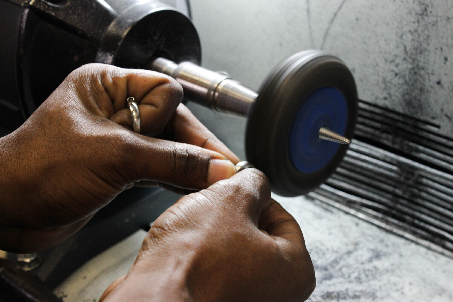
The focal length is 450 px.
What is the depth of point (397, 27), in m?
0.332
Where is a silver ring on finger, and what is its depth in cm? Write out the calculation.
Pixel: (134, 114)
Edge pixels: (131, 97), (138, 133)
Size in pixels = sqrt((138 - 131)^2 + (133 - 97)^2) = 37 px
Physical size: about 2.0 cm
Depth = focal length * physical size / size in pixels = 450 * 2.0 / 37 = 24.3 cm
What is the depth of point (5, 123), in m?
0.332
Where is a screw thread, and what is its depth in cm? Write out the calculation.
Pixel: (332, 136)
Edge pixels: (319, 132), (349, 142)
Size in pixels = sqrt((349 - 319)^2 + (142 - 132)^2) = 32 px
Physical size: about 2.1 cm
Depth = focal length * physical size / size in pixels = 450 * 2.1 / 32 = 29.5 cm
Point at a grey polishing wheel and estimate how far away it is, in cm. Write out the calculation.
Pixel: (290, 115)
Edge pixels: (277, 193), (324, 51)
Size in pixels = sqrt((324 - 277)^2 + (193 - 51)^2) = 150 px
Physical size: about 9.5 cm
Depth = focal length * physical size / size in pixels = 450 * 9.5 / 150 = 28.5 cm
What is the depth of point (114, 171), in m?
0.239
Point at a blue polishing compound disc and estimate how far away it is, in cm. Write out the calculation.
Pixel: (310, 126)
Edge pixels: (301, 171), (332, 88)
Size in pixels = sqrt((332 - 301)^2 + (171 - 88)^2) = 89 px
Physical size: about 6.0 cm
Depth = focal length * physical size / size in pixels = 450 * 6.0 / 89 = 30.3 cm
